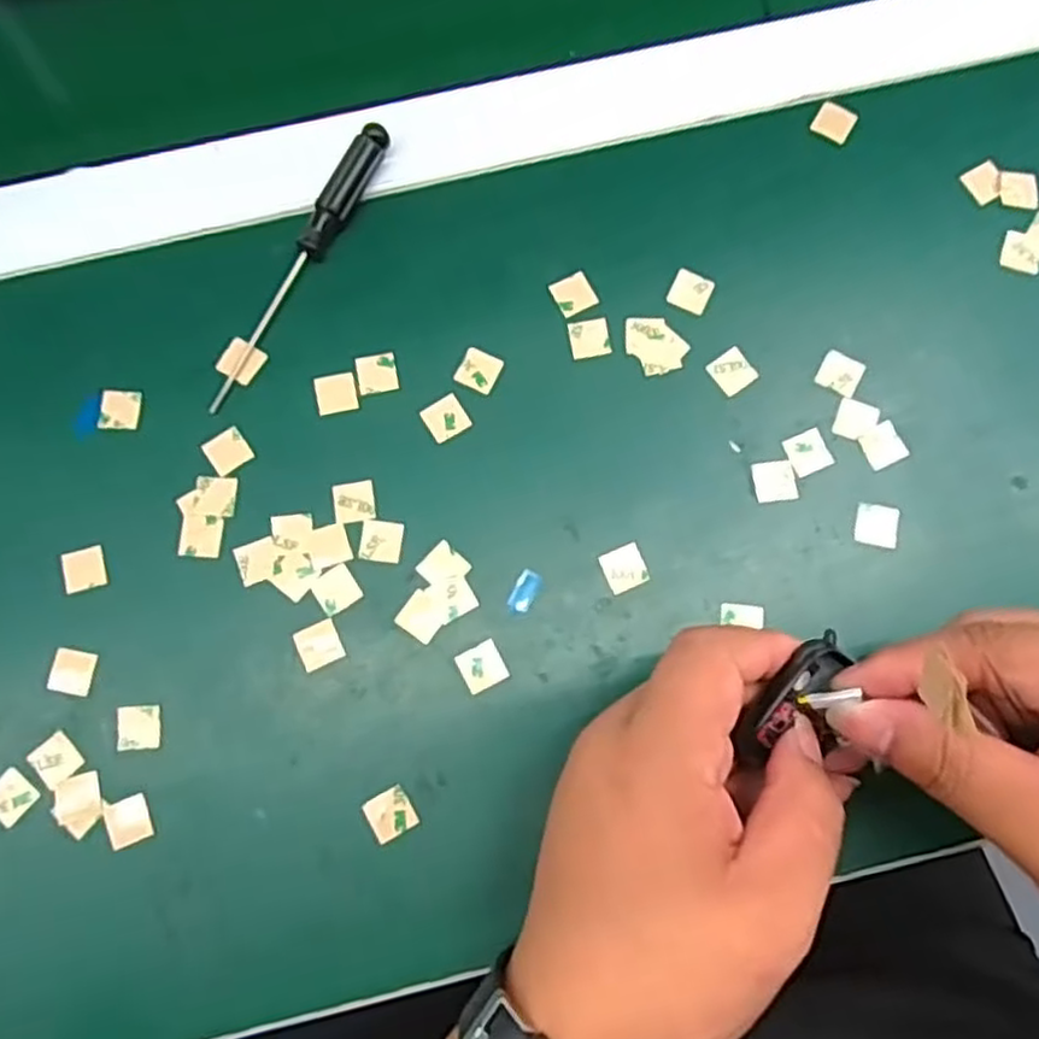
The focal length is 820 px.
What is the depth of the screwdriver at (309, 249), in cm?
32.6
